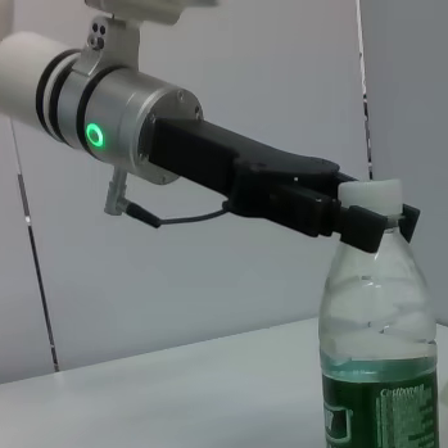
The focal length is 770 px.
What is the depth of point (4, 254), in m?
0.81
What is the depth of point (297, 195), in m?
0.40
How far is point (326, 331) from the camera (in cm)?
40.9
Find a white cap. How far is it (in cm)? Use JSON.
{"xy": [370, 195], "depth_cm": 39.3}
